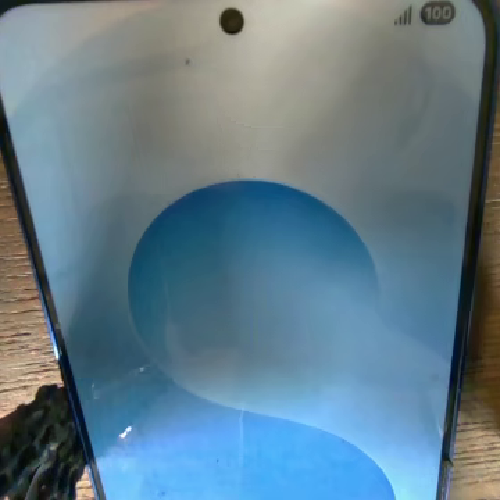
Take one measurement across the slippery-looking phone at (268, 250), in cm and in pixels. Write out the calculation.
Actual size ≈ 8.4 cm
Opposite edges: (31, 250), (475, 250)
Size in pixels = 475 - 31 = 444 px
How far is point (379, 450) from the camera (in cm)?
9.9
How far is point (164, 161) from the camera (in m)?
0.077
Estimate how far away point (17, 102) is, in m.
0.075
